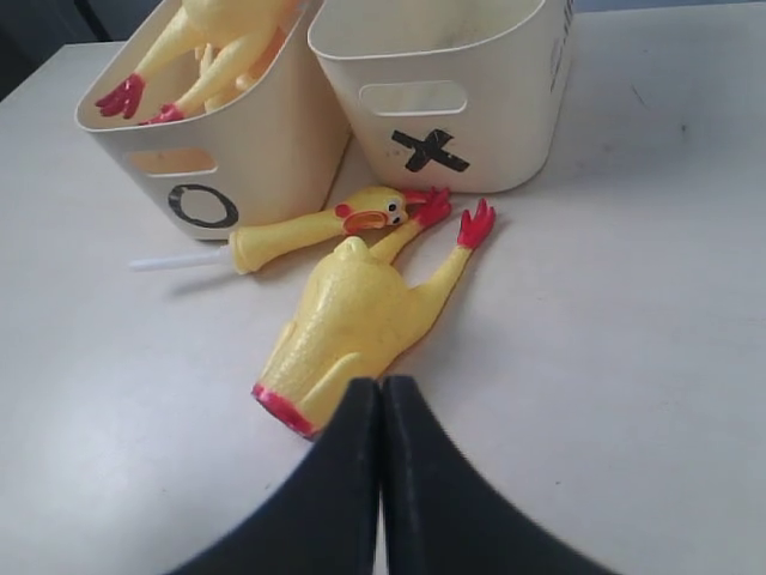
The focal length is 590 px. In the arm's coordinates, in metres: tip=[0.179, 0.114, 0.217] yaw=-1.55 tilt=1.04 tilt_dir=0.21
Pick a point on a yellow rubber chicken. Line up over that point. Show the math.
Yellow rubber chicken: at (360, 316)
Spot straight below the gripper: below the picture
Offset right in the picture ≈ -0.069 m
Offset up in the picture ≈ 0.148 m
Picture right, in the arm's axes = (cos(yaw), sin(yaw)) = (cos(-1.55), sin(-1.55)) = (0.021, -1.000)
Picture up, in the arm's axes = (-sin(yaw), cos(yaw)) = (1.000, 0.021)
Move = offset right * picture right + offset up * picture up = -0.069 * (0.021, -1.000) + 0.148 * (1.000, 0.021) = (0.147, 0.072) m
Goal = tip + move = (0.179, 0.114) + (0.147, 0.072) = (0.326, 0.186) m
Distance to move = sqrt(0.147^2 + 0.072^2) = 0.164 m
Already lined up (within 0.02 m)? 0.164 >= 0.02, so no
